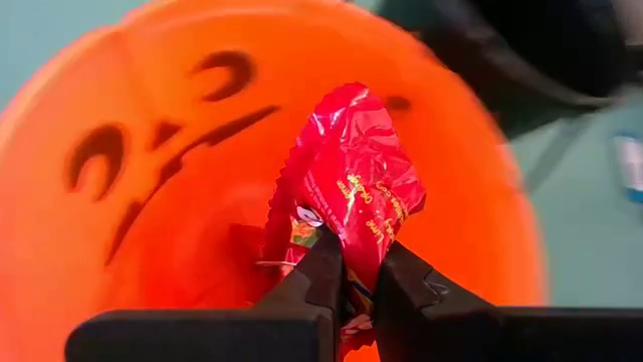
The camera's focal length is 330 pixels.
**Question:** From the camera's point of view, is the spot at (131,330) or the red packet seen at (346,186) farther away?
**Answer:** the red packet seen at (346,186)

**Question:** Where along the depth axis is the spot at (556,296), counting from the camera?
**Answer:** approximately 11.9 inches

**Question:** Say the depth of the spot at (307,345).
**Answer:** approximately 1.4 inches

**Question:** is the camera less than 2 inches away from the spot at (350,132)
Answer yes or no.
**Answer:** no

